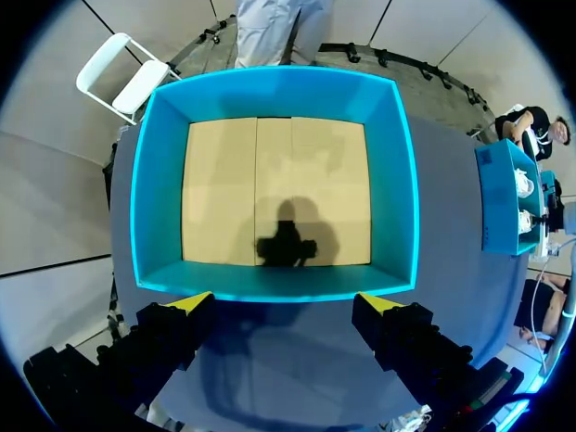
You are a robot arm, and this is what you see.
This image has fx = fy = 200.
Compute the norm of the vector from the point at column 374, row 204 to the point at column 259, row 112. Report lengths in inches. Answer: Roughly 10.6 inches in a straight line.
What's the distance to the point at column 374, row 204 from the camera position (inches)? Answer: 12.9 inches, roughly.
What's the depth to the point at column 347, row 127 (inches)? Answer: The point at column 347, row 127 sits about 13.6 inches away.
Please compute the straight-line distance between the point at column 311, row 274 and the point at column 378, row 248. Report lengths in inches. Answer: 5.1 inches or so.
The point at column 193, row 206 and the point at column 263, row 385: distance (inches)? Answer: The distance is about 17.1 inches.
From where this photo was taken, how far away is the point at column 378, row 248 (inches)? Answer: Close to 12.2 inches.
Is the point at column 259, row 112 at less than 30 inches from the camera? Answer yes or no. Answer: yes
